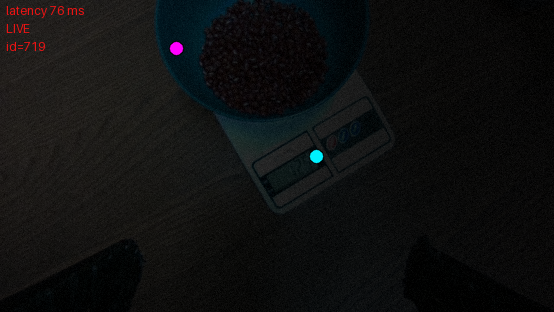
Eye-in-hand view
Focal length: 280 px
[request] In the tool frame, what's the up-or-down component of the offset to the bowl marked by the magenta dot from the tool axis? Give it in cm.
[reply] 5.0 cm up
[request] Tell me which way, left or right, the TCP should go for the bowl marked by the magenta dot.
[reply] Left
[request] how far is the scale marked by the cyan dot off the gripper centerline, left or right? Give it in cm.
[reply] 4.0 cm right
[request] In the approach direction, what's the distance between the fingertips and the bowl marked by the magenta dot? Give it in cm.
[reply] 18.3 cm
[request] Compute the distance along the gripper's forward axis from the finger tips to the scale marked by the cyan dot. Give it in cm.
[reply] 19.3 cm
